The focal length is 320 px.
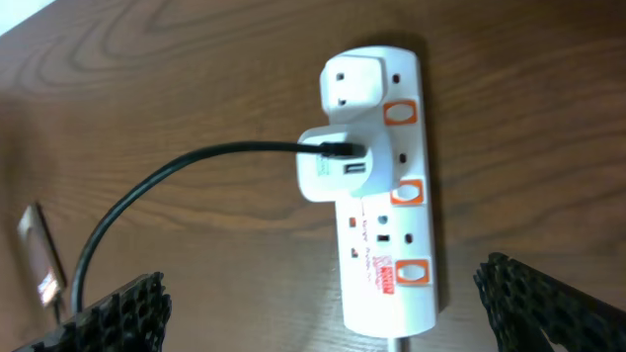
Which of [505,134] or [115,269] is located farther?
[115,269]

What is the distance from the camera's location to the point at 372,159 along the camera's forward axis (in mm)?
190

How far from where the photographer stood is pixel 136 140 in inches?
15.58

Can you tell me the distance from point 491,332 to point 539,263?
0.154 metres

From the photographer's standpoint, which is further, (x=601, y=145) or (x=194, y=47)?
(x=194, y=47)

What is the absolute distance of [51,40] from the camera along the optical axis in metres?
0.500

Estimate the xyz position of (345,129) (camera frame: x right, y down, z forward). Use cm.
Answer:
(2.0, -2.9, 20.2)

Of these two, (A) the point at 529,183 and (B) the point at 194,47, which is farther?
(B) the point at 194,47

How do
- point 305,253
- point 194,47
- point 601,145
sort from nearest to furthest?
point 601,145 < point 305,253 < point 194,47

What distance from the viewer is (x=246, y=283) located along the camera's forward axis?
1.035ft

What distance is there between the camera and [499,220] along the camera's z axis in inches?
8.25

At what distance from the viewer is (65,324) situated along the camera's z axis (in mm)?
65

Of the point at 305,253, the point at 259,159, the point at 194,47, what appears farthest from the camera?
the point at 194,47

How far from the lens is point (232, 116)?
12.52 inches

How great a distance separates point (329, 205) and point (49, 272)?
1.683ft

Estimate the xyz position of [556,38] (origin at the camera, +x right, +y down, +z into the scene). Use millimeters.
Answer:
(147, -83, 192)

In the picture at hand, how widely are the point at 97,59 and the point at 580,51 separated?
1.731 ft

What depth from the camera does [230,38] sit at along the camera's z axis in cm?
31.7

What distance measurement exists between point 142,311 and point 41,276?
605mm

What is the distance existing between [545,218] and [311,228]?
16.7 cm

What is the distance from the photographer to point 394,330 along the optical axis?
0.217 metres

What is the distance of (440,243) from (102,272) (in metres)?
0.453

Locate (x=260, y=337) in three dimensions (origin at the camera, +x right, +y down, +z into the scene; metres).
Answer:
(-0.051, 0.156, 0.309)
